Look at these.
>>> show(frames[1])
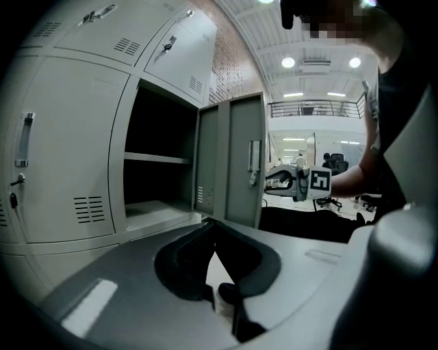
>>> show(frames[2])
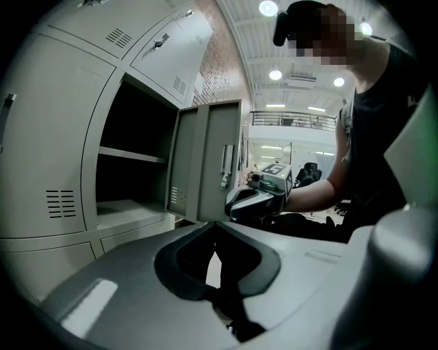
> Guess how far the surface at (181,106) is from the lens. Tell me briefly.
37.8 cm, roughly.
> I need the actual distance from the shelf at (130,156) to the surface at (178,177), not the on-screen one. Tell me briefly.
Around 18.0 cm, point to point.
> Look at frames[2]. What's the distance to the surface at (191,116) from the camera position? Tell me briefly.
Approximately 36.4 cm.
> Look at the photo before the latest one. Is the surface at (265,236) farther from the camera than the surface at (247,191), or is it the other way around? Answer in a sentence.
That would be the surface at (247,191).
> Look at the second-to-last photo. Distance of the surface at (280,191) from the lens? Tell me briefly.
Roughly 26.9 cm.
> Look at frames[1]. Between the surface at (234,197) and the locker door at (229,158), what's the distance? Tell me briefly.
Estimated: 12.7 cm.
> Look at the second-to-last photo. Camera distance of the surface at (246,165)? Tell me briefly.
Maybe 29.6 cm.
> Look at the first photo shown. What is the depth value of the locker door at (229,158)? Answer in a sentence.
It's about 32.4 cm away.
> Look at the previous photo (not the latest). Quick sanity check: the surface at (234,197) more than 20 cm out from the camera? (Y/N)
Y
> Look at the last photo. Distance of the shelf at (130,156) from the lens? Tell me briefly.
About 25.3 cm.
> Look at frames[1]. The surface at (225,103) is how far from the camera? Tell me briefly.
31.9 cm, roughly.
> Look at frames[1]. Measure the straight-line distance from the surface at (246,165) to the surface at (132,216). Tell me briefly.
Roughly 40.6 cm.
